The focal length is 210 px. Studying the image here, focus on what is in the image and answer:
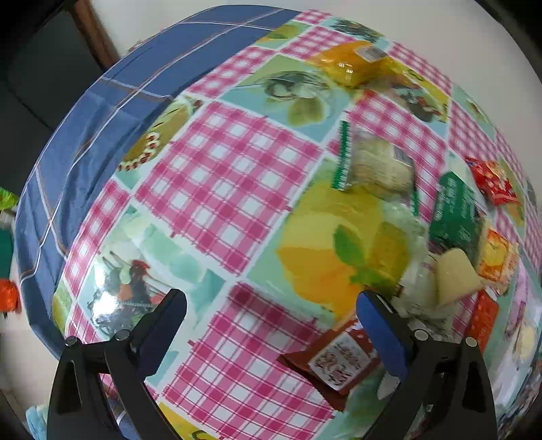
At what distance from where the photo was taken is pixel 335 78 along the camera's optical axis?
0.17 meters

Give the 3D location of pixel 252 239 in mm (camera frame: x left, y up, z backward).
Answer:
(12, -5, -146)

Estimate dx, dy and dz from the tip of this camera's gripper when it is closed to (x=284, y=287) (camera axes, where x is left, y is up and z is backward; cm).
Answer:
(-1.0, -0.3, -0.9)

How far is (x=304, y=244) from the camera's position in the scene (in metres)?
0.15

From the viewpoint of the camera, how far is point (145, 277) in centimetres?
13.9

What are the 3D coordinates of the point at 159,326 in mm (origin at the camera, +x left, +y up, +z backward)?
(48, -41, -76)

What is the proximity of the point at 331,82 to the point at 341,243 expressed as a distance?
0.18 meters

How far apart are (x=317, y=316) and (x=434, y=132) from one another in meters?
0.24

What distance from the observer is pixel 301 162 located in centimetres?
15.9

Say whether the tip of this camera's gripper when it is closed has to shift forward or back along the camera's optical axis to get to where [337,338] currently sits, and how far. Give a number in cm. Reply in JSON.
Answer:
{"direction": "back", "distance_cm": 2.1}

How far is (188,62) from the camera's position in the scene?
0.651 ft

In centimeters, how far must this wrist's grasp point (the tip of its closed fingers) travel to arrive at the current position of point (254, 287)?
1.4

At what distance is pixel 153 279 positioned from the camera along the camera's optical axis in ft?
0.46

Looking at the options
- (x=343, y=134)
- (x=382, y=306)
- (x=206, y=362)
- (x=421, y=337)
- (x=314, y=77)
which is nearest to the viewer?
(x=421, y=337)

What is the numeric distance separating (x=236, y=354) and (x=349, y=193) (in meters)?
0.15

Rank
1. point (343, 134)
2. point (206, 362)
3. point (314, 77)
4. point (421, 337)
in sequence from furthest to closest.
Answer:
1. point (314, 77)
2. point (343, 134)
3. point (206, 362)
4. point (421, 337)

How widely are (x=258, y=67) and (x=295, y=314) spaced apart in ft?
0.85

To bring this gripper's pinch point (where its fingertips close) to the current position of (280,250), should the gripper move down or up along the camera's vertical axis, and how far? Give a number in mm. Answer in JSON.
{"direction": "up", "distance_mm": 22}

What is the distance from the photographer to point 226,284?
5.49 inches

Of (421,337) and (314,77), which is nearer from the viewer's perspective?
(421,337)

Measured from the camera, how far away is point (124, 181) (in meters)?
0.16

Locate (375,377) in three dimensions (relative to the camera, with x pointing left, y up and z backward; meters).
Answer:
(-0.068, -0.093, -0.097)

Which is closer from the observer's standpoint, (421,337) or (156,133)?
(421,337)

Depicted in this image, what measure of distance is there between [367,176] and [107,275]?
22.4 centimetres

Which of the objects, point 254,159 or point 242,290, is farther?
point 254,159

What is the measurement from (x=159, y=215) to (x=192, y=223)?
32mm

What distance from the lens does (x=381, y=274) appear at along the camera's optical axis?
0.14 meters
